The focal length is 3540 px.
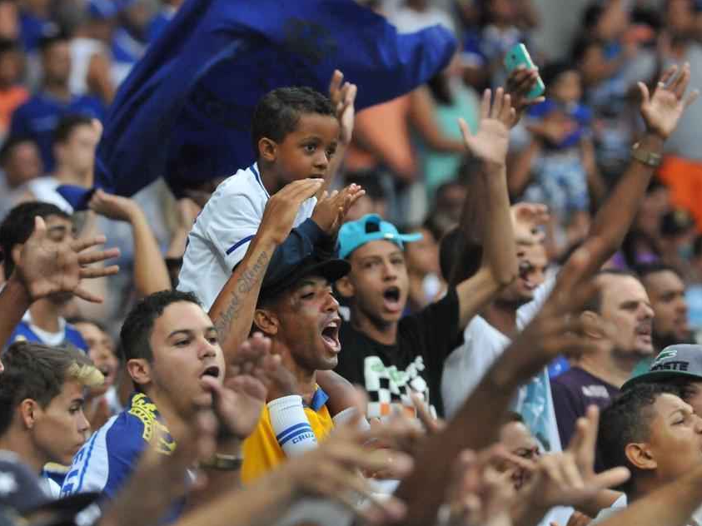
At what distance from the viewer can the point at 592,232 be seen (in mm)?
13532

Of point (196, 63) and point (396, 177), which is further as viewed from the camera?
point (396, 177)

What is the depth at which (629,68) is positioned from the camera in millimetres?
28669

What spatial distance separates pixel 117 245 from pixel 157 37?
245cm

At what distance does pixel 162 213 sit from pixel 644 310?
3.76 meters

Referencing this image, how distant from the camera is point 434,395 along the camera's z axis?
13911 millimetres

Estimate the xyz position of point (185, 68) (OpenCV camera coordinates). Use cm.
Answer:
(-69, -82, 1482)

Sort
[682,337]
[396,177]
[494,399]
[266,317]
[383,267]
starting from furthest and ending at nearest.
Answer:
[396,177] > [682,337] > [383,267] > [266,317] > [494,399]

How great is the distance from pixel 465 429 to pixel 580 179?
15.6 meters

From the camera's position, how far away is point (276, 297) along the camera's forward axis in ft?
37.9

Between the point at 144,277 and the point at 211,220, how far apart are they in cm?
229

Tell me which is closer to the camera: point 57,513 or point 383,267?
point 57,513

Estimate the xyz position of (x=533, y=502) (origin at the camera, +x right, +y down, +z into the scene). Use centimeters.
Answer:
(42, 55, 820)

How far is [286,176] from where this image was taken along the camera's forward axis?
12304 millimetres

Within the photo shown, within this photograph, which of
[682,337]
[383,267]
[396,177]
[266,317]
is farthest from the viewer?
[396,177]

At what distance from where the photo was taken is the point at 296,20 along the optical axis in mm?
14870

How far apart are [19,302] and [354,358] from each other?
4.22 meters

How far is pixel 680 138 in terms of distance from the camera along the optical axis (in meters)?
28.3

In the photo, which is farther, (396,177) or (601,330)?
(396,177)

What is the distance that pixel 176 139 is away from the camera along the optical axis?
49.4 feet

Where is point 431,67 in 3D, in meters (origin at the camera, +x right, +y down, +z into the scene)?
(0.35, -0.85, 15.49)

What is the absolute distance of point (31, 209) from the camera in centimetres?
1474

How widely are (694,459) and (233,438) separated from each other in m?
3.25
